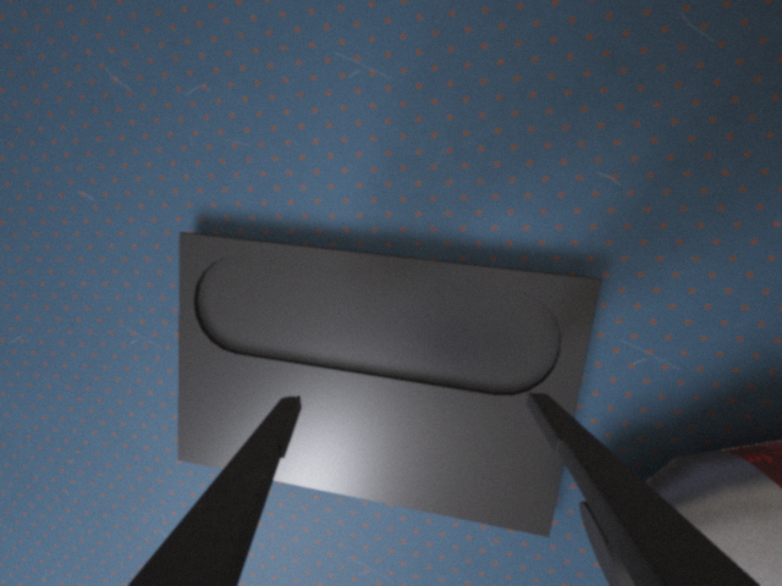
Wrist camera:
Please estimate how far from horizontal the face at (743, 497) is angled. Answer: 67 degrees
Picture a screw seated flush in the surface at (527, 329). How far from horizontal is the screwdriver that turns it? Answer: 90 degrees
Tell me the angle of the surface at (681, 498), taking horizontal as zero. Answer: 80 degrees
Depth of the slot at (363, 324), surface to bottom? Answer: 3 mm
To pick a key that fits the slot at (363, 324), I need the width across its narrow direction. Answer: 47 mm
